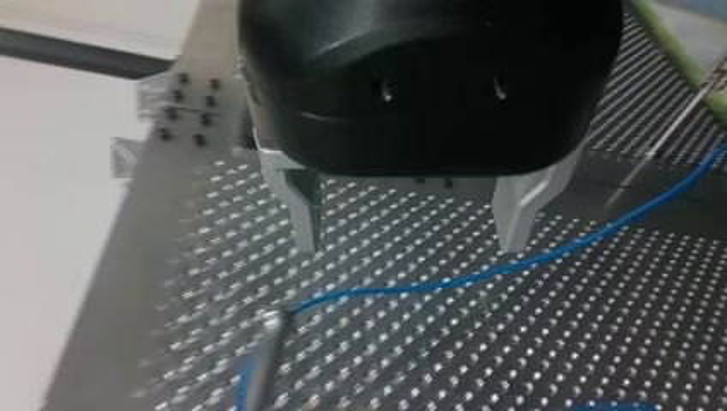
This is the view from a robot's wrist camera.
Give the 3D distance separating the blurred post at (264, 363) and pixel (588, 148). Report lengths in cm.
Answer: Approx. 56.3 cm
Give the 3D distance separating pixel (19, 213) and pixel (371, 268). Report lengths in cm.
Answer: Approx. 27.3 cm
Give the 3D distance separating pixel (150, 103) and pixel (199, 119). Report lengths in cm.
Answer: Approx. 8.9 cm
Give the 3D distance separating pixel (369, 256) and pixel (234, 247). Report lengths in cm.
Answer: Approx. 10.9 cm
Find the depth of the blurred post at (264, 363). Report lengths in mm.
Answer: Approx. 205 mm
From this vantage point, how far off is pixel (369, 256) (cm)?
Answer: Approx. 43.3 cm
